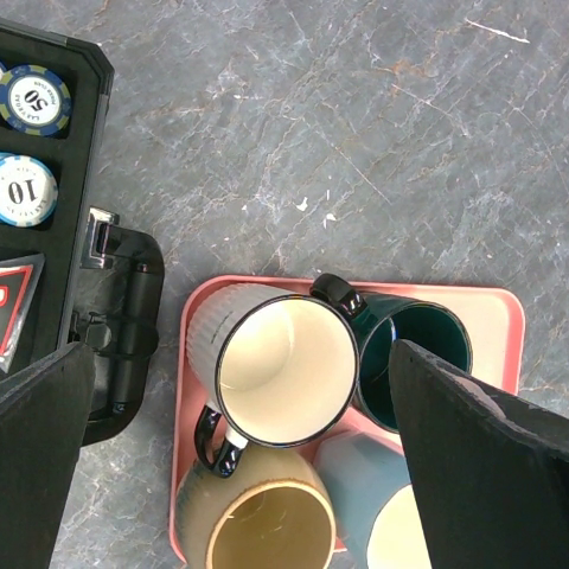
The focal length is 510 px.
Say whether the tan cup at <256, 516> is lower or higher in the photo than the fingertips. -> lower
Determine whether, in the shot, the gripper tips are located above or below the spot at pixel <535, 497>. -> above
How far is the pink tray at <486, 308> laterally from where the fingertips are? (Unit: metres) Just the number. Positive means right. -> +0.215
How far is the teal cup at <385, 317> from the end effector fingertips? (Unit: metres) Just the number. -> 0.194
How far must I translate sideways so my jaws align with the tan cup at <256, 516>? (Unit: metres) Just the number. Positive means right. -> +0.010
